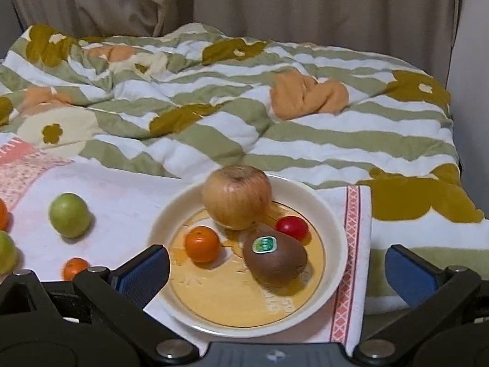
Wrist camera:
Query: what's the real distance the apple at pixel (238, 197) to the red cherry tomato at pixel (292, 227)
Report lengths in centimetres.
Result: Around 6.4 centimetres.
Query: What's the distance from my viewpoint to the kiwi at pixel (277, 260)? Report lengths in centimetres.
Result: Around 29.9 centimetres.
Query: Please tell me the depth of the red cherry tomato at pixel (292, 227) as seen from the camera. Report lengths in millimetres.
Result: Around 350 millimetres.
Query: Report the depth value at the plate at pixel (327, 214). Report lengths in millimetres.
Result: Around 358 millimetres.
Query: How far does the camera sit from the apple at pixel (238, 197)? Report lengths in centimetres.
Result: Around 33.5 centimetres.
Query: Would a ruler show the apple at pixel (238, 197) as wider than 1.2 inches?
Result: Yes.
